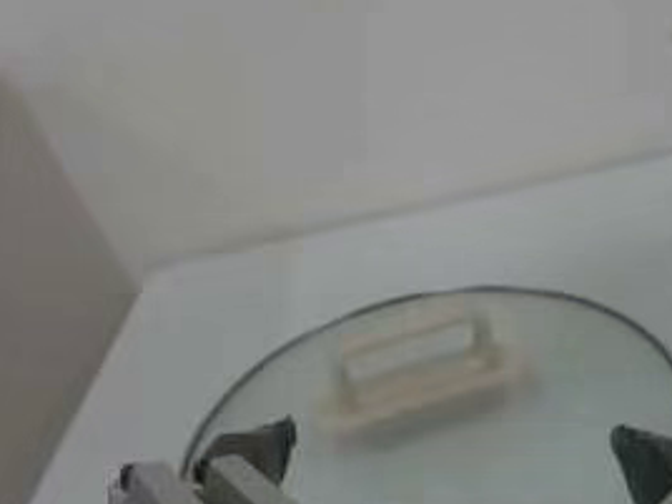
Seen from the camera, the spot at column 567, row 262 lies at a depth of 57.5 centimetres.
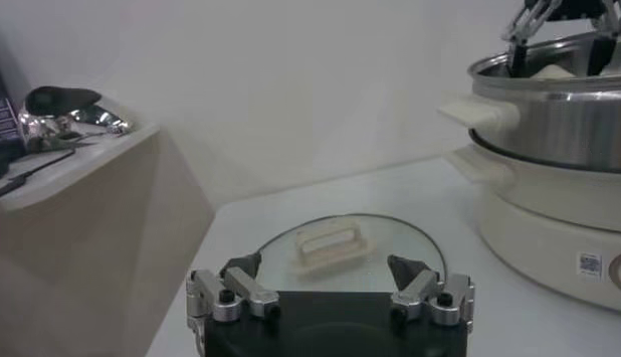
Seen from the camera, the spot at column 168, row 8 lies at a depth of 58.5 centimetres.
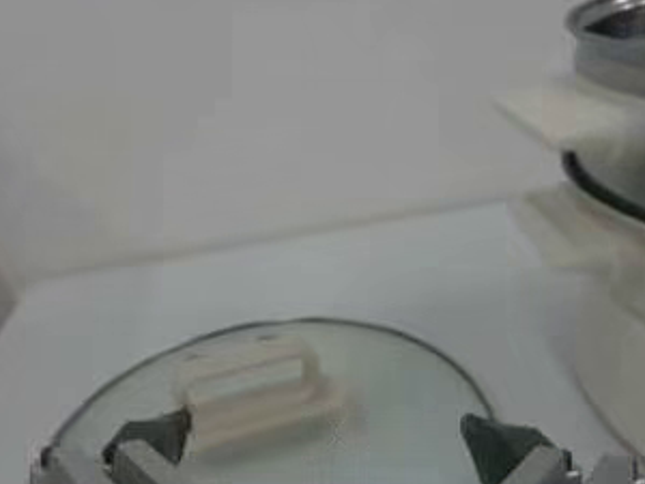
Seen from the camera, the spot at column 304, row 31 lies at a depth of 62.1 centimetres.
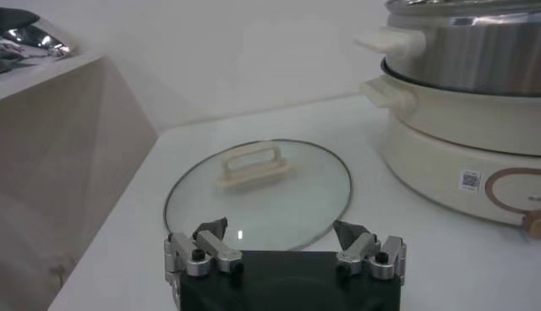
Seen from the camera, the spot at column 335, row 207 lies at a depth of 36.5 centimetres.
